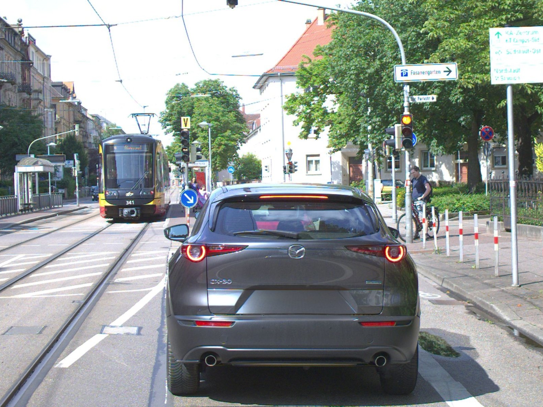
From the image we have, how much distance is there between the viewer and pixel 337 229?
835 centimetres

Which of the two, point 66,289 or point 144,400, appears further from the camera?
point 66,289

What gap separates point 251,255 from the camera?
7550 millimetres

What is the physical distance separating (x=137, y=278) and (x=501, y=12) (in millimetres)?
24150

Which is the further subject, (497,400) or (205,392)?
(497,400)

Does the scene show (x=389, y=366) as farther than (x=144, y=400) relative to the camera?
No

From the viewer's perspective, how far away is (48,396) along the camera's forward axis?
8.34m

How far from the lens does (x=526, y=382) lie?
9206mm

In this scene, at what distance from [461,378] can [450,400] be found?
1.06 m

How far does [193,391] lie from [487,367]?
3.19 m

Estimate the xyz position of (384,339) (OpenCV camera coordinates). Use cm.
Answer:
(74, 89, 765)

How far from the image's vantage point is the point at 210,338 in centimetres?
764

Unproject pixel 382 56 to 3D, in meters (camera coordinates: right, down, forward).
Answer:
(4.68, -6.16, 48.99)

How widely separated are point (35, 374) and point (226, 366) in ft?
6.63

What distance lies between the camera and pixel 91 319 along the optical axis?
13.0 m

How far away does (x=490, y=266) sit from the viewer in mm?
18950

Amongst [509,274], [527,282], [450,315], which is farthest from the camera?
[509,274]

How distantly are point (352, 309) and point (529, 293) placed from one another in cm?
806

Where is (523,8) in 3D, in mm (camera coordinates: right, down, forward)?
(8621, -6633, 39749)

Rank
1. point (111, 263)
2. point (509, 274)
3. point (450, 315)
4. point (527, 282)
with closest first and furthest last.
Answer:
point (450, 315) < point (527, 282) < point (509, 274) < point (111, 263)

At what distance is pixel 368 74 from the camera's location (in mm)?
49597

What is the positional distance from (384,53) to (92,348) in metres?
39.5

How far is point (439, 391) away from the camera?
881 cm
